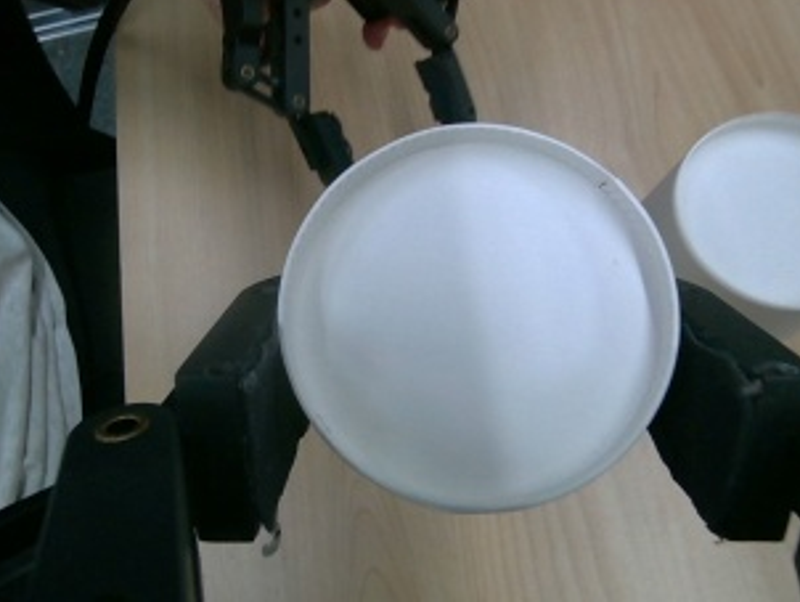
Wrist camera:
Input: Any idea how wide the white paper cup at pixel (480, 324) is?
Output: ~5.4 centimeters
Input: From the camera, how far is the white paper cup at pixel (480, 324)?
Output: ~8.1 centimeters
